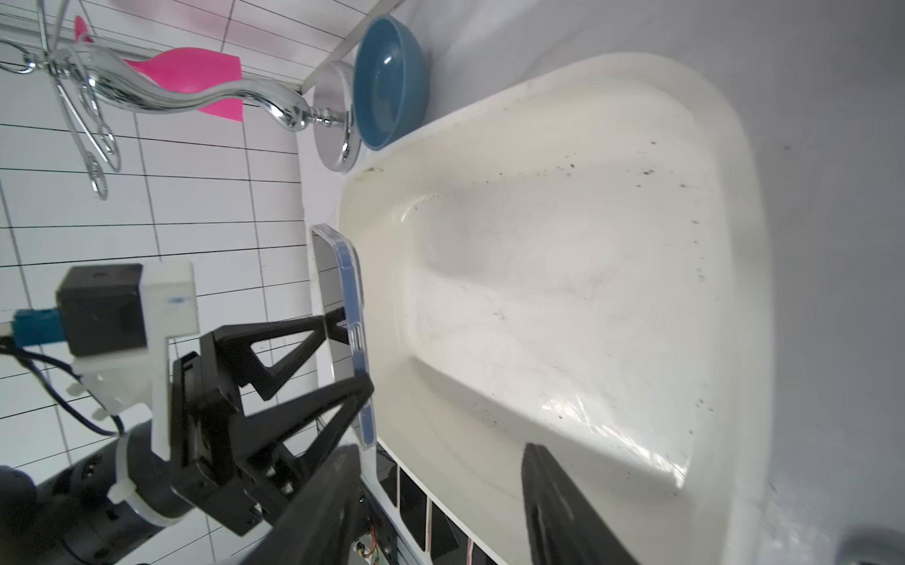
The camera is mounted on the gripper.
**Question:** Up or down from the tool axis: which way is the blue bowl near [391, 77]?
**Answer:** Up

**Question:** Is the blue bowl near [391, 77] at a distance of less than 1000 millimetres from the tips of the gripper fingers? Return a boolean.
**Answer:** True

